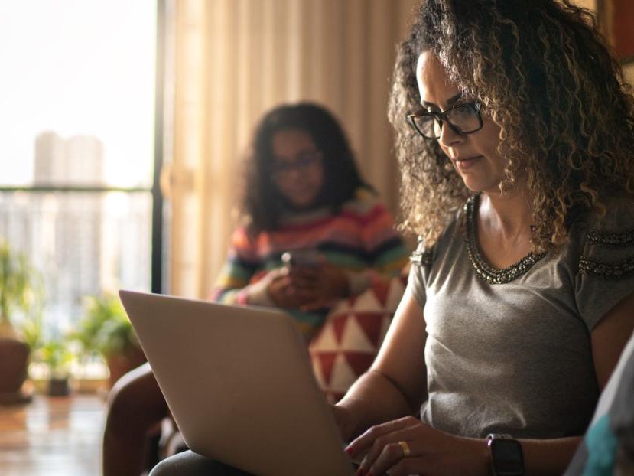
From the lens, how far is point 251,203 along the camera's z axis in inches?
99.4

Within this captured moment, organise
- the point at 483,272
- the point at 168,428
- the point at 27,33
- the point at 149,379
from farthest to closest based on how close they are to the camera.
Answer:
the point at 27,33 → the point at 168,428 → the point at 149,379 → the point at 483,272

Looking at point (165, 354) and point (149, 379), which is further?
point (149, 379)

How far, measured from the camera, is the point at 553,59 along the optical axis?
117 centimetres

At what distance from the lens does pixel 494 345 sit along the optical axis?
45.2 inches

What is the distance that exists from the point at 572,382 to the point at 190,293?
285cm

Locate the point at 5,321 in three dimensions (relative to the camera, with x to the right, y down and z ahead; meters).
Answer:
(-1.70, 0.46, 4.54)

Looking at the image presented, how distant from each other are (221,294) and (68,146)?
10.3 ft

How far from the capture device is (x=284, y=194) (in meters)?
2.48

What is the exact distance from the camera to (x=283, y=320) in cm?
89

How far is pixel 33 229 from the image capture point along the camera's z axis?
5433mm

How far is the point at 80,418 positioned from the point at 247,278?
6.72 ft

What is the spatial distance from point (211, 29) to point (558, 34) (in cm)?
282

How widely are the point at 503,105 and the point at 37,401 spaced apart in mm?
4000

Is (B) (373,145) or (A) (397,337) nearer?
(A) (397,337)

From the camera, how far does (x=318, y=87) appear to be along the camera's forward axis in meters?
3.80

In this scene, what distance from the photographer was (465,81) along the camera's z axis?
1.18 metres

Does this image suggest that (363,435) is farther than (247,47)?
No

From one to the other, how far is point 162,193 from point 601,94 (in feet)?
9.61

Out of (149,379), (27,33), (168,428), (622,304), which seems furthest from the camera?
(27,33)

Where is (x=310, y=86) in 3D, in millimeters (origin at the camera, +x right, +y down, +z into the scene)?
(-28, -688, 3803)

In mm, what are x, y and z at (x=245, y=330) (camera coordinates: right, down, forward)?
(-81, 104, 939)

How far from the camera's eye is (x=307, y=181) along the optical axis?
2.47 m
